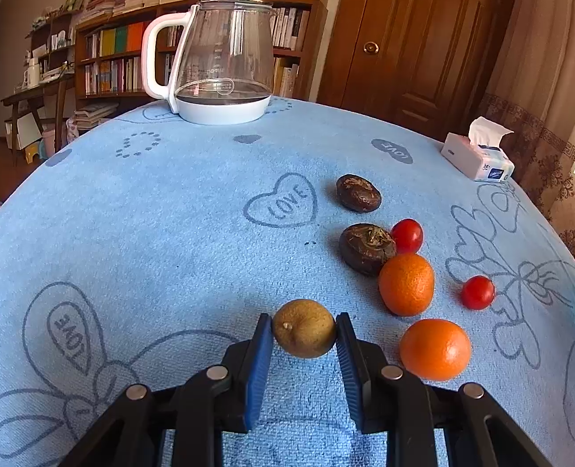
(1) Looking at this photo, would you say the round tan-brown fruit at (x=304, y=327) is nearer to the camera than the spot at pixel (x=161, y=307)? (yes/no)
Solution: Yes
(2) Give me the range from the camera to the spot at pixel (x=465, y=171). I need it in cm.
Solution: 37.6 centimetres
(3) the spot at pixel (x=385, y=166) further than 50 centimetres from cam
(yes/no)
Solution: No
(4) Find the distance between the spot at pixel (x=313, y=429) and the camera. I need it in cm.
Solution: 10.2 centimetres
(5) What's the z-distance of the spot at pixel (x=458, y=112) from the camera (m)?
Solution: 1.108 metres
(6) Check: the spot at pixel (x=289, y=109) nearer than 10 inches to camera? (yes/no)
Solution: No
